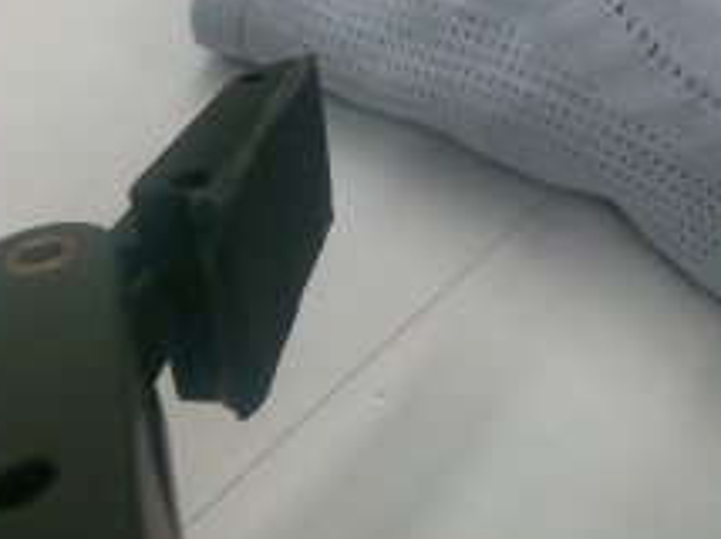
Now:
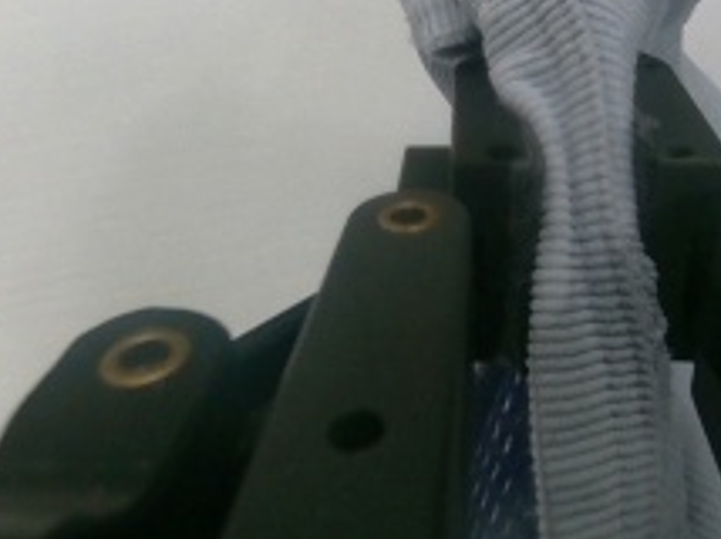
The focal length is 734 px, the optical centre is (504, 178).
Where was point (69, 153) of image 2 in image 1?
out of view
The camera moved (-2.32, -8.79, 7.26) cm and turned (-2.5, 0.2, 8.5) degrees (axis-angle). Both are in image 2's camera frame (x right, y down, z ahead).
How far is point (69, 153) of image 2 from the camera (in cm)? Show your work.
In image 1: out of view, so can't triangulate
Depth by eye: about 16.3 cm
